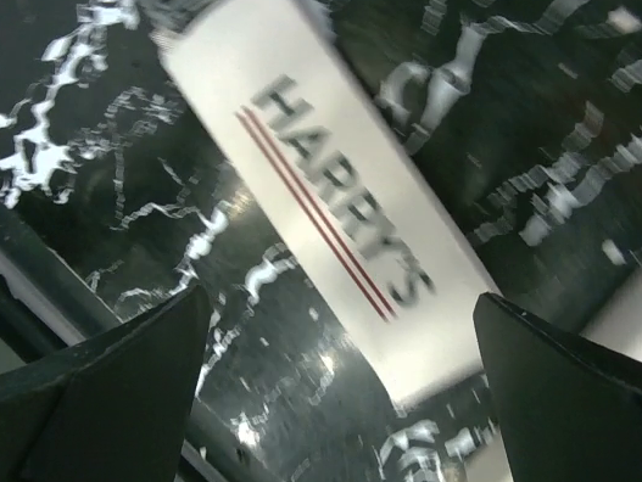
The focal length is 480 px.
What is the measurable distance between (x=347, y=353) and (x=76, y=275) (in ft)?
0.491

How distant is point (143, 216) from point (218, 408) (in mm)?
106

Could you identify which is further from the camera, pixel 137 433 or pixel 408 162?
pixel 408 162

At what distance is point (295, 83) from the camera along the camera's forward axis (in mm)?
170

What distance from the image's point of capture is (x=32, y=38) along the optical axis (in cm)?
23.4

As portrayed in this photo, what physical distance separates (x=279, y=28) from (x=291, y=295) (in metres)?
0.117

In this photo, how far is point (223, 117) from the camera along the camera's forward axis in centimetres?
17.9

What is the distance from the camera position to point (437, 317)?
7.06 inches

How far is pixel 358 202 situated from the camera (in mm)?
175

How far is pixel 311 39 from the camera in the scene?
16.7cm

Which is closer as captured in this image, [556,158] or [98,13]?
[556,158]

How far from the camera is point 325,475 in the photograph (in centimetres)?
24.4

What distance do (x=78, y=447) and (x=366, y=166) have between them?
0.125 m

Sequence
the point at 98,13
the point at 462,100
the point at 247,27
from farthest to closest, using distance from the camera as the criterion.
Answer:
the point at 98,13 → the point at 462,100 → the point at 247,27

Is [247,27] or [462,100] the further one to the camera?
[462,100]

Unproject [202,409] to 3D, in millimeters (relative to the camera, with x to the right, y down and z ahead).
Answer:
(-66, 94, 268)

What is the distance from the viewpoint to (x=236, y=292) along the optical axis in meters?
0.235

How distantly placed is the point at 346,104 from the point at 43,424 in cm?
13.4

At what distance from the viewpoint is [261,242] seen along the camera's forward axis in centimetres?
22.7

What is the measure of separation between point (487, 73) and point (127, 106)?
164 mm

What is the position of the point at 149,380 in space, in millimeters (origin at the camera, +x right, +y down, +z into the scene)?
(-37, 30, 105)

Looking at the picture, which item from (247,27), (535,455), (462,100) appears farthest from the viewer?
(462,100)

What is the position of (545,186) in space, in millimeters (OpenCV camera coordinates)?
(93, -22, 192)
